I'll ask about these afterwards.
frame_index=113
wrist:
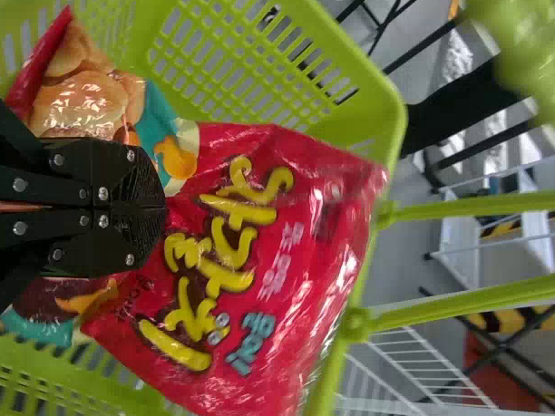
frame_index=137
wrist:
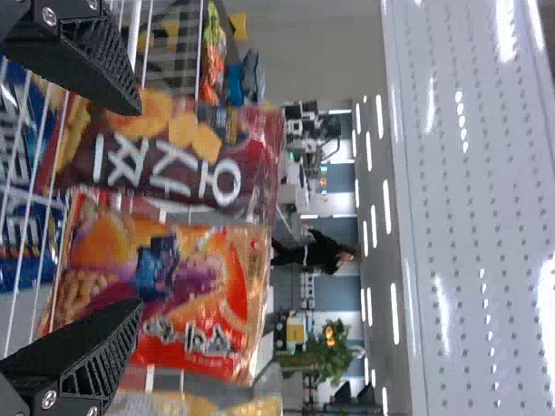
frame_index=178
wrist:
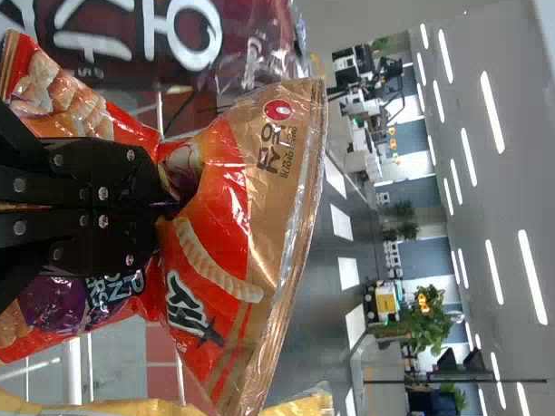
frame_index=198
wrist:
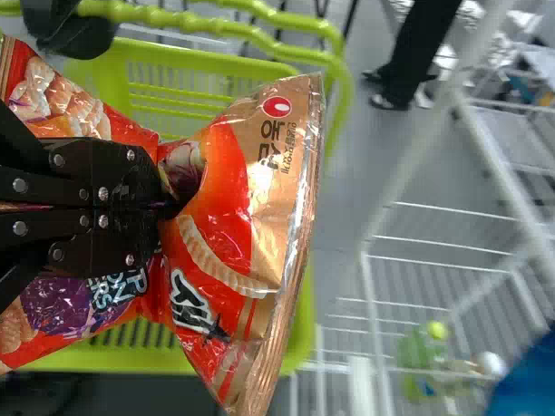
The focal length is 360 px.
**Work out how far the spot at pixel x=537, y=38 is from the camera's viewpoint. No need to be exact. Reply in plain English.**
Its depth is about 2270 mm.

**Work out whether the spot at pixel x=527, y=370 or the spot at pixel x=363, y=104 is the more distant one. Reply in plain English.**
the spot at pixel x=363, y=104

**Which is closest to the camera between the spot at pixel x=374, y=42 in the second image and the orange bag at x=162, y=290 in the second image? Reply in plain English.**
Looks like the orange bag at x=162, y=290 in the second image.

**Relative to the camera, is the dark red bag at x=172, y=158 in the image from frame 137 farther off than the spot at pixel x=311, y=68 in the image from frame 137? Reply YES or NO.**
NO.

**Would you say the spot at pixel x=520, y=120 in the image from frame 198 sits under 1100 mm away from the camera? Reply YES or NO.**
NO.

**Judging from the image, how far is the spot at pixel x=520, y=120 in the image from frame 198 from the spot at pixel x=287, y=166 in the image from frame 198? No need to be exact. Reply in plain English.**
Straight line: 2606 mm.

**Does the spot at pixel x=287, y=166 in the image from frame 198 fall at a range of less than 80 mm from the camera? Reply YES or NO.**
NO.

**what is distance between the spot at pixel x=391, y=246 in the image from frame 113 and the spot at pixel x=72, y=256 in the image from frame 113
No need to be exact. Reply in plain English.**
Straight line: 1857 mm.

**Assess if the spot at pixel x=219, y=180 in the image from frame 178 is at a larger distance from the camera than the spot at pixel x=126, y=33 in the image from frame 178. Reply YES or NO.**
NO.

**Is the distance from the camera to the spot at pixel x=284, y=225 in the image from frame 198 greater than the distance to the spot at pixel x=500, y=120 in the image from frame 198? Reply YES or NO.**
NO.

